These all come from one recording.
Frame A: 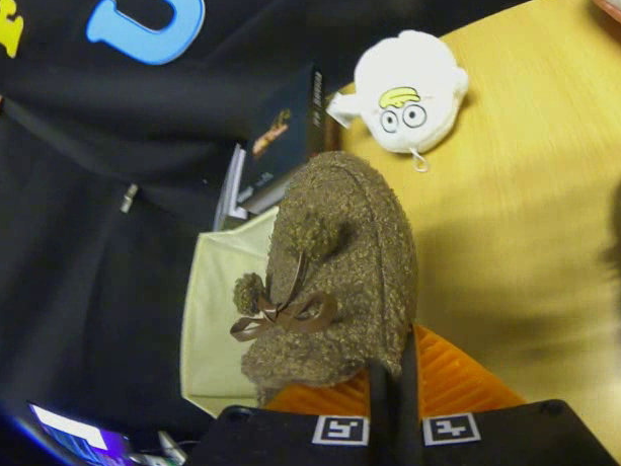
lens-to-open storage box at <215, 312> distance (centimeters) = 41.5
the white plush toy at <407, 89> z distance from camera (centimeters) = 34.7
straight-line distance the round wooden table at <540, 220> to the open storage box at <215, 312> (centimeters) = 40.3
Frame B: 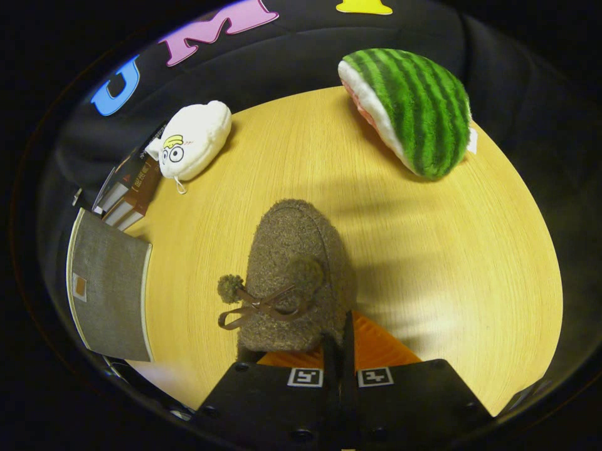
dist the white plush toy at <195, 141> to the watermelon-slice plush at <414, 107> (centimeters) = 33.0
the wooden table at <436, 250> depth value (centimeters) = 15.7
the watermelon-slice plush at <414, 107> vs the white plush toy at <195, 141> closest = watermelon-slice plush
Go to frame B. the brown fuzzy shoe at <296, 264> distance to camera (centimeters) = 12.5
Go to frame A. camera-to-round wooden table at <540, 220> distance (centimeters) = 27.4
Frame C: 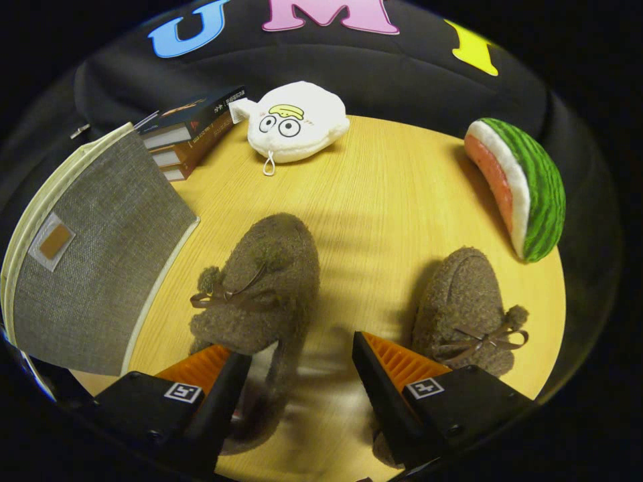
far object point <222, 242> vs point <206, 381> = point <222, 242>
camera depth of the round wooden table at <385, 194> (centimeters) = 28.2
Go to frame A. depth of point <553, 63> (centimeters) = 29.0
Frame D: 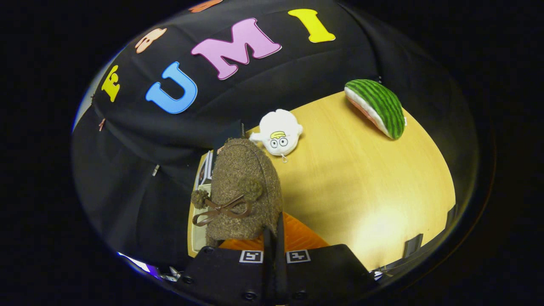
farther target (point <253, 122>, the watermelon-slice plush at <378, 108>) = point <253, 122>
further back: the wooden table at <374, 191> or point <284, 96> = point <284, 96>
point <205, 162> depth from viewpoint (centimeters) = 60.0
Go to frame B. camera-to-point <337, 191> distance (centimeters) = 22.3
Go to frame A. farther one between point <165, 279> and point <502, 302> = point <165, 279>
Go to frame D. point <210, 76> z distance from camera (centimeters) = 51.8
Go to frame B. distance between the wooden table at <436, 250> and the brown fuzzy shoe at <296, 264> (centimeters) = 12.9
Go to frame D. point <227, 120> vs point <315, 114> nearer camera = point <315, 114>
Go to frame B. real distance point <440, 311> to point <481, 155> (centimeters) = 23.1
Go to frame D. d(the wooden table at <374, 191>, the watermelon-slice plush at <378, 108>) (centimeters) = 26.9
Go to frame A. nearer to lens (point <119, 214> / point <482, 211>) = point <482, 211>
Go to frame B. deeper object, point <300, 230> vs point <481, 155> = point <481, 155>
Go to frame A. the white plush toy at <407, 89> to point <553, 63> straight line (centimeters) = 21.1
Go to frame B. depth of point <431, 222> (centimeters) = 17.0
